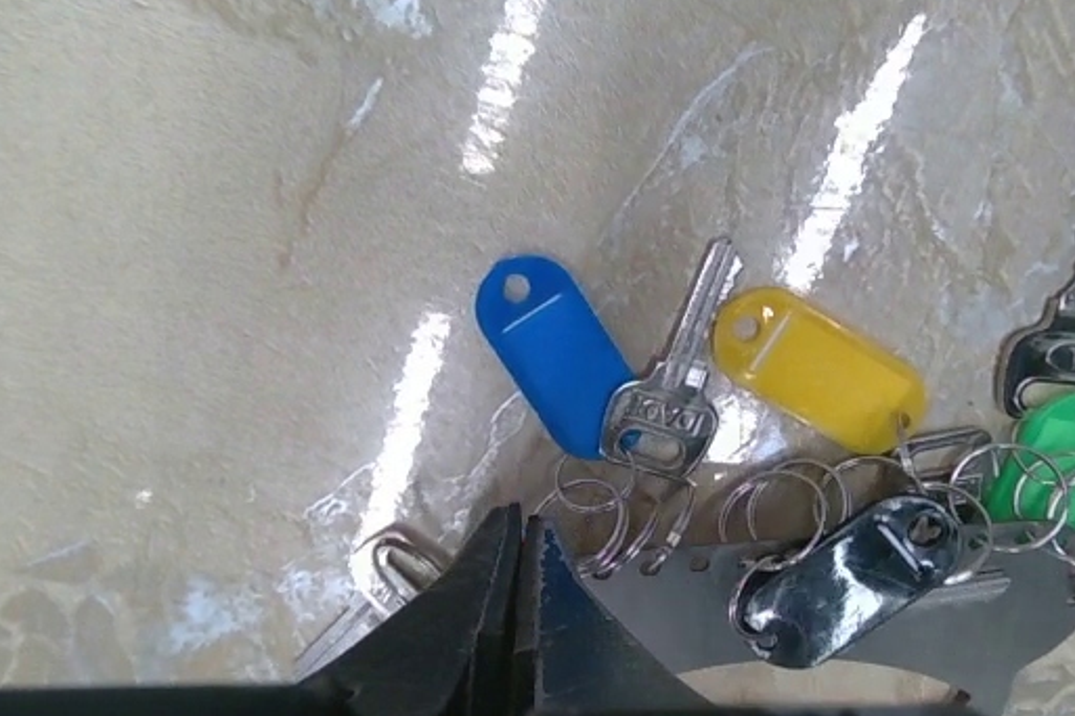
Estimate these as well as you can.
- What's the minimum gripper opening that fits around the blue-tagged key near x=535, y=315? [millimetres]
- 21 mm
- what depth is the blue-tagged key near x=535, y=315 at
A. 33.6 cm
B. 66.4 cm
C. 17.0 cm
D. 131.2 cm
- C. 17.0 cm
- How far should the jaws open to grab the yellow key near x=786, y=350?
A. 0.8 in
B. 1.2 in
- A. 0.8 in
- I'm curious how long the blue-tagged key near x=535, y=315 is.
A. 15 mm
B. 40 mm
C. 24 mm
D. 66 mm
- B. 40 mm
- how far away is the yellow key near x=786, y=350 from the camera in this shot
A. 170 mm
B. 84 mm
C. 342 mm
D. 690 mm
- A. 170 mm
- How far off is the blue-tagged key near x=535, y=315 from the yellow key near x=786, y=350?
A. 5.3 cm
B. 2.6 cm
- A. 5.3 cm
